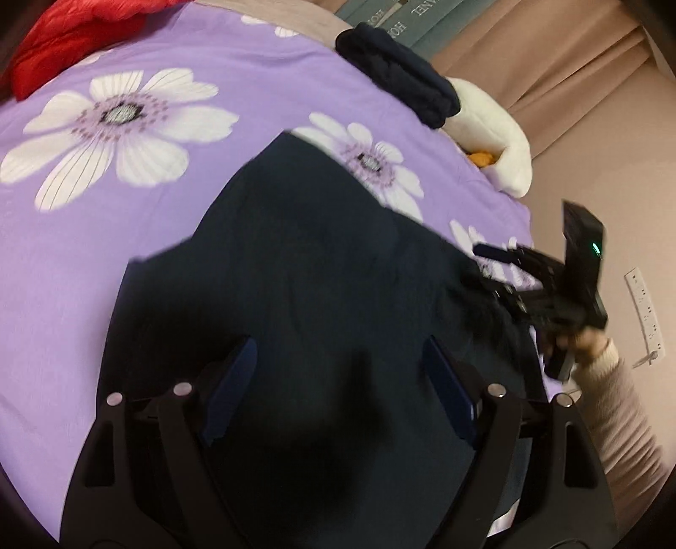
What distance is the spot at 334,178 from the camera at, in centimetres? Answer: 22.0 centimetres
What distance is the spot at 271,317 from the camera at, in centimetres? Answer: 14.0 centimetres
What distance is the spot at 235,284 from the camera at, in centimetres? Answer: 13.6 centimetres
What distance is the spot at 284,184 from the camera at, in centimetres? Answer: 19.1 centimetres
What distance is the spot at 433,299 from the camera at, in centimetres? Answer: 21.5 centimetres
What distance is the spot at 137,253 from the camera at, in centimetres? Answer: 13.0 centimetres
